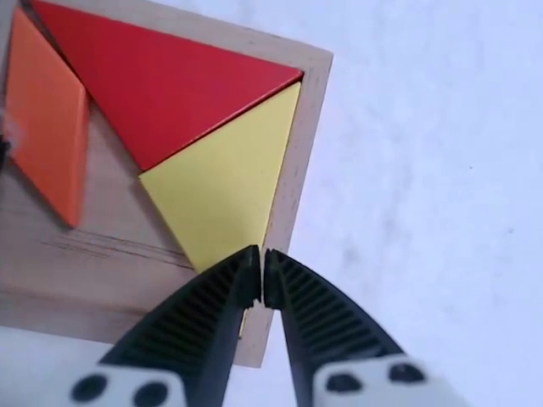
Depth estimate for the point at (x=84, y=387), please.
The depth of the point at (x=84, y=387) is 7.1 cm.
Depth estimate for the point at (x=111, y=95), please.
The depth of the point at (x=111, y=95) is 13.1 cm.
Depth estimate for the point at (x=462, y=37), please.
The depth of the point at (x=462, y=37) is 15.7 cm.
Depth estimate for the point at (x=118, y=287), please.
The depth of the point at (x=118, y=287) is 14.0 cm.
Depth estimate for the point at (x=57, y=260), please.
The depth of the point at (x=57, y=260) is 13.6 cm.
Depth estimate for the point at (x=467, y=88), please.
The depth of the point at (x=467, y=88) is 15.8 cm.
